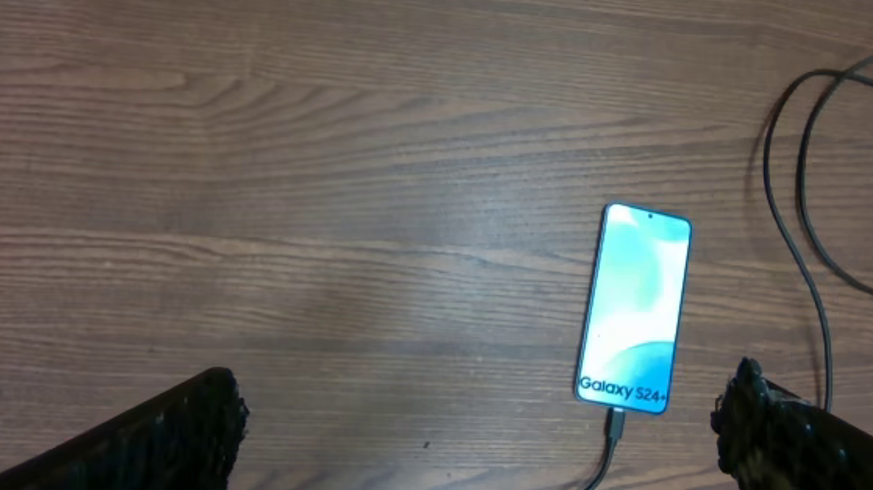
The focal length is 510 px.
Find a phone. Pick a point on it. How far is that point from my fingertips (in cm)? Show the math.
Where the fingertips would meet: at (484, 398), depth: about 9.5 cm
Phone: at (642, 250), depth: about 40.9 cm
Ahead = object depth - fingertip depth = 40.9 - 9.5 = 31.4 cm
Right of the fingertips: about 12.4 cm
Down from the fingertips: about -0.8 cm
Straight-line distance = sqrt(ahead^2 + right^2 + down^2) = sqrt(31.4^2 + 12.4^2 + (-0.8)^2) = 33.8 cm
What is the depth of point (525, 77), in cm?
42.5
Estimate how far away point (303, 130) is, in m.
0.39
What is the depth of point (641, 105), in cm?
43.7
